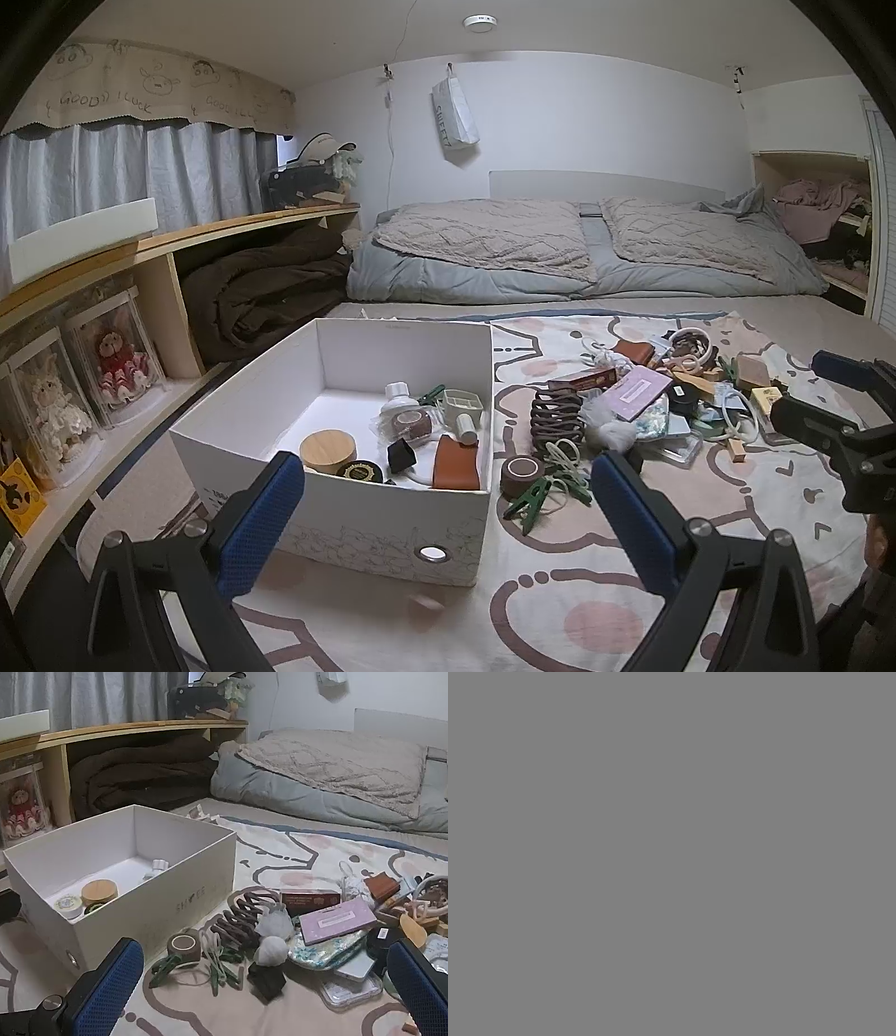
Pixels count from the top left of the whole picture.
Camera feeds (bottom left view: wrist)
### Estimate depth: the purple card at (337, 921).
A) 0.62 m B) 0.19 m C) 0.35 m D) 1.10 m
C

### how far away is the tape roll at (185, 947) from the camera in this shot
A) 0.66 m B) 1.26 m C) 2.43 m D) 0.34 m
D

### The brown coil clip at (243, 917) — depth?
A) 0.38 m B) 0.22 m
A

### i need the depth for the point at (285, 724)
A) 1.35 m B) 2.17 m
A

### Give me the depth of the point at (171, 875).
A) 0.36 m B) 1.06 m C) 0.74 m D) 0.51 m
A

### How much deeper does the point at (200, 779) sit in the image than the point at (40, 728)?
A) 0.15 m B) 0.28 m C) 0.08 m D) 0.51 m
D

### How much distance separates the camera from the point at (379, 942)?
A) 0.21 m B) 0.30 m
B

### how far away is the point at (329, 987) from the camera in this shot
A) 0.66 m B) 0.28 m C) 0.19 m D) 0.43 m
B

